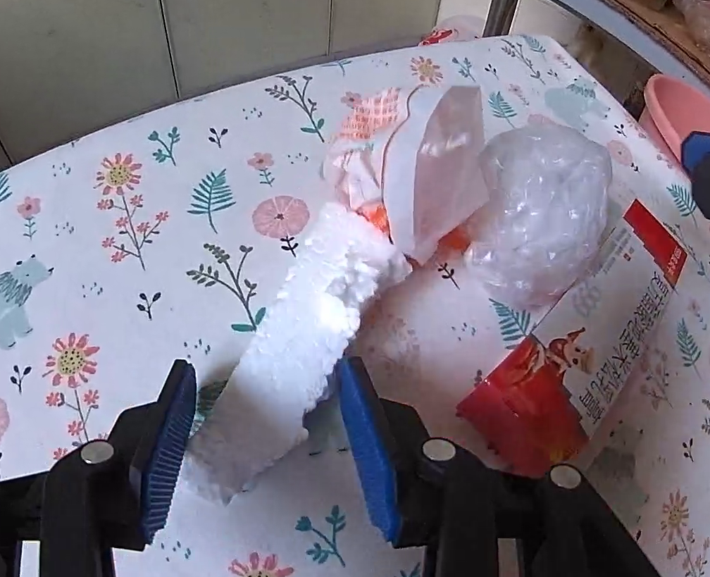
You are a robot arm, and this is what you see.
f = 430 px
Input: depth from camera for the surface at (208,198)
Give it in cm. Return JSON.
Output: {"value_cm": 16.4}
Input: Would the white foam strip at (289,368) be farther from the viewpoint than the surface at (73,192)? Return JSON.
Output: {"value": false}
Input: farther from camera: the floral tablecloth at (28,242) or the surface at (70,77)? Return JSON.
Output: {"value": "surface at (70,77)"}
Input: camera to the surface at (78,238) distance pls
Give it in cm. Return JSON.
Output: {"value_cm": 14.5}
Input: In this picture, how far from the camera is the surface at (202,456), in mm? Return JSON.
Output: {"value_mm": 106}
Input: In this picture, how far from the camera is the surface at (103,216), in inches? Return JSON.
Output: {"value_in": 6.0}
